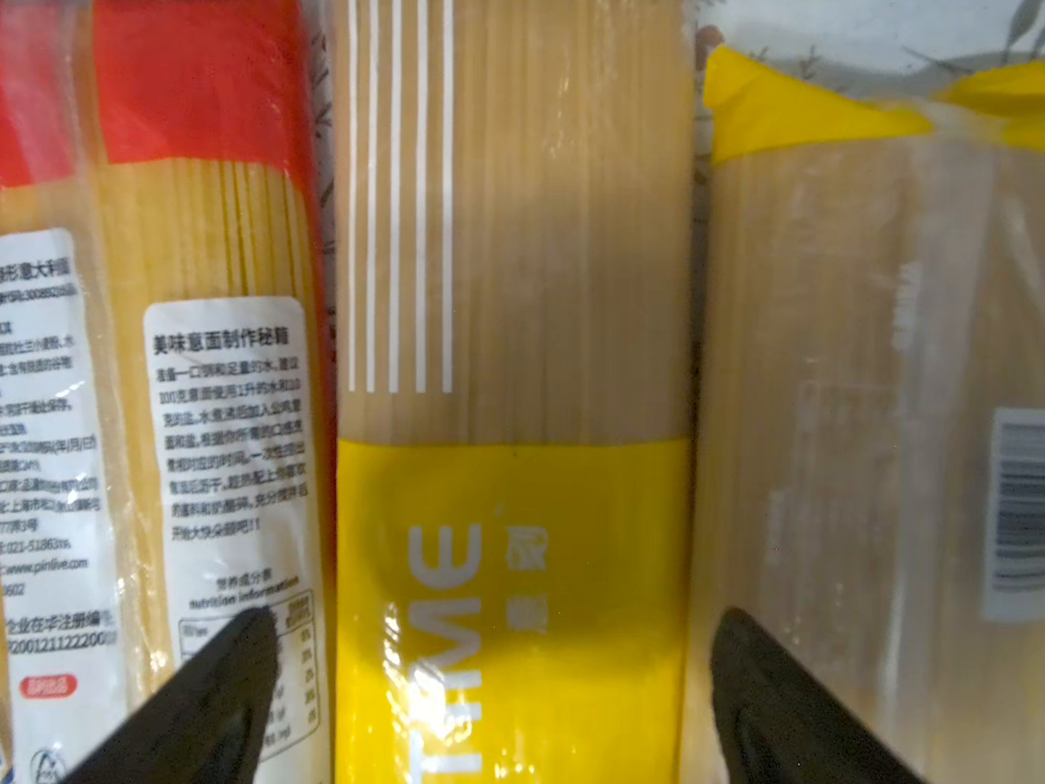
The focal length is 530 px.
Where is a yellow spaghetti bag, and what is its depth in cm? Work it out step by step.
Position in the image: (513, 65)
Endpoints: (340, 349), (689, 349)
Apparent size = 689 - 340 = 349 px
Physical size ≈ 7.9 cm
Depth = focal length × physical size / apparent size = 530 × 7.9 / 349 = 12.0 cm
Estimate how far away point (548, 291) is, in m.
0.116
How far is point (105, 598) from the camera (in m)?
0.121
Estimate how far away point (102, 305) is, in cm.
11.6
